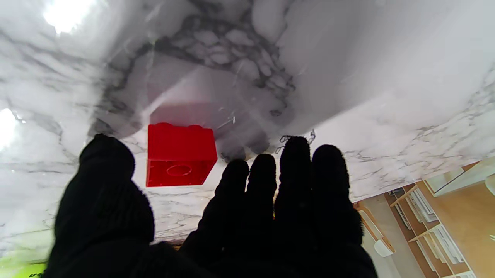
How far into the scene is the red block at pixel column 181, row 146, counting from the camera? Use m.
0.102 metres
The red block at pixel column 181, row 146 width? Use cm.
3.1 centimetres
